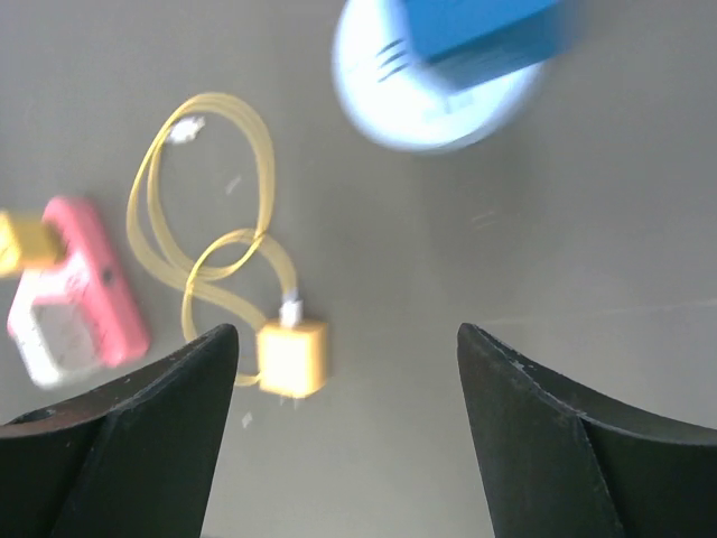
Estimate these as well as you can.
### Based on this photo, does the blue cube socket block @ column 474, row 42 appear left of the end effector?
no

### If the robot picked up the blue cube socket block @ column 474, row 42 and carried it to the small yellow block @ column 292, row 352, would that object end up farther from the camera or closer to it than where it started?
farther

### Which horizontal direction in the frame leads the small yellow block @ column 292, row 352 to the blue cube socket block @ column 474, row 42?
right

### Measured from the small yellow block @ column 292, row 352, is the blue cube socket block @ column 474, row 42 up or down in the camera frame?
up

